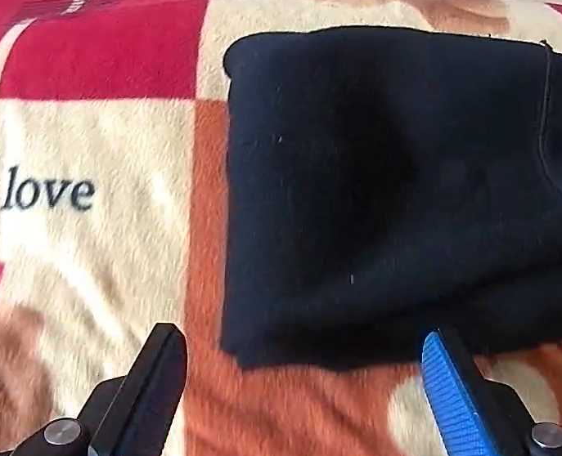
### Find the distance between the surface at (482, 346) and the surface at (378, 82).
The real-world distance between the surface at (482, 346) and the surface at (378, 82) is approximately 11.4cm.

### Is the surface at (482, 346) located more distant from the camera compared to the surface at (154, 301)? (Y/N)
N

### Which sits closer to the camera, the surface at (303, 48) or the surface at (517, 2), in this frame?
Of the surface at (517, 2) and the surface at (303, 48), the one nearer the lens is the surface at (303, 48).

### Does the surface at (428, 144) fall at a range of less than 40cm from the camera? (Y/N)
Y

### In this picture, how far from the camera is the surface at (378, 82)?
Measured from the camera, the surface at (378, 82) is 20.3cm away.

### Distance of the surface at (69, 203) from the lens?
The camera is separated from the surface at (69, 203) by 23.4cm.

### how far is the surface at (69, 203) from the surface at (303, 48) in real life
The vector from the surface at (303, 48) to the surface at (69, 203) has a length of 13.5cm.

